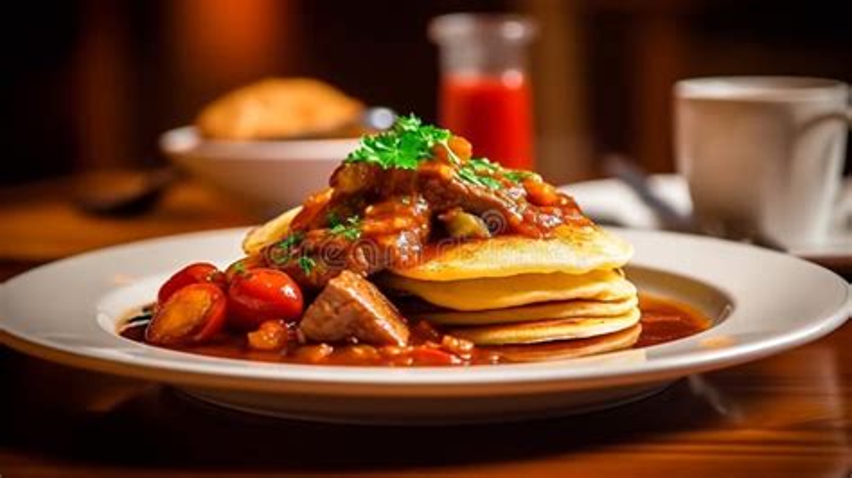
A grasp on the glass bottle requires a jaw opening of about 0.050 metres.
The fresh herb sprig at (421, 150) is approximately 0.046 metres in width.
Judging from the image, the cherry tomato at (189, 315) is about 0.029 metres long.
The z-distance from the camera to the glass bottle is 1.202 metres.
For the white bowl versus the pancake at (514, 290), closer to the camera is the pancake.
